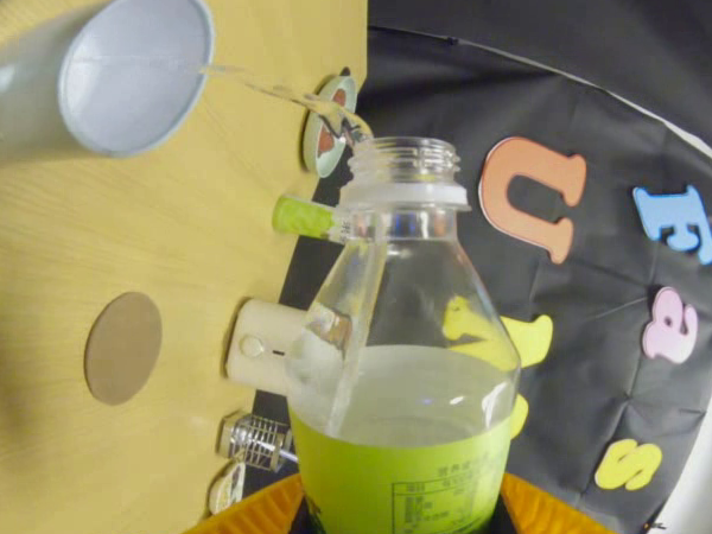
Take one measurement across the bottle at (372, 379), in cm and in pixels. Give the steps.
Actual span ≈ 6.0 cm
Opposite edges: (287, 369), (513, 397)
Span in pixels = √((513 - 287)² + (397 - 369)²) = 228 px
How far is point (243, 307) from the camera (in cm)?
55.1
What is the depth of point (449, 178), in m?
0.097
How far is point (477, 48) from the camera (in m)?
0.766
